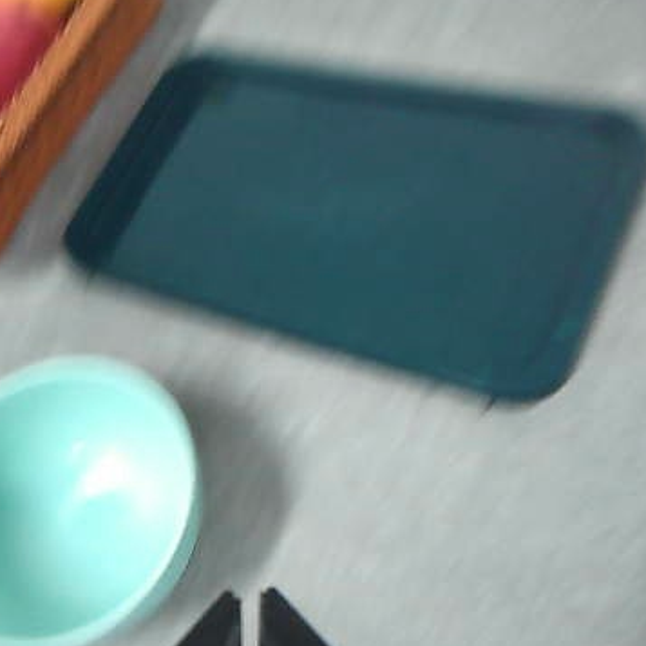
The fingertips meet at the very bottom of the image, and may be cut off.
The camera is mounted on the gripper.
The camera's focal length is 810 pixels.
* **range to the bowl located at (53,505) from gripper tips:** 0.27 m
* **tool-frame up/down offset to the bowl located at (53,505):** down: 0.10 m
